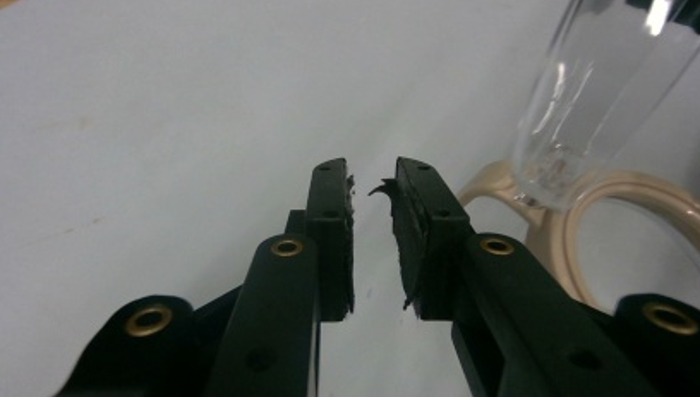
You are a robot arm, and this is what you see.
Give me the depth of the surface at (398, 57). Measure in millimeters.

294 mm from the camera.

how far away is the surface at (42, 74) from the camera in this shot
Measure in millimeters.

Depth: 239 mm.

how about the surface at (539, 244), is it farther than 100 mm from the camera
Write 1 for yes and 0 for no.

1

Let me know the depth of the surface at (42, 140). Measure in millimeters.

218 mm or so.

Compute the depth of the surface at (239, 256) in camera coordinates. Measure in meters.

Approximately 0.203 m.

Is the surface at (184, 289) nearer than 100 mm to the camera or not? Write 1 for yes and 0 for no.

0

